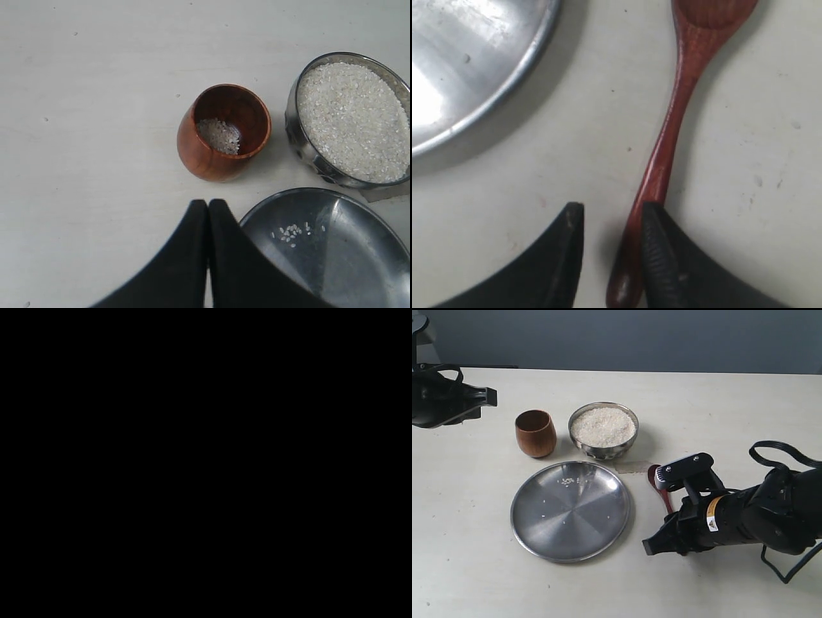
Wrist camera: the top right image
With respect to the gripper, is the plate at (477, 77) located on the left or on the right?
Left
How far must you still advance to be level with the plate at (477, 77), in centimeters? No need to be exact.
~4 centimeters
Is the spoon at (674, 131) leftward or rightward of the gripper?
Right
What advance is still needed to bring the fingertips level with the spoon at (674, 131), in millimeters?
~16 millimeters
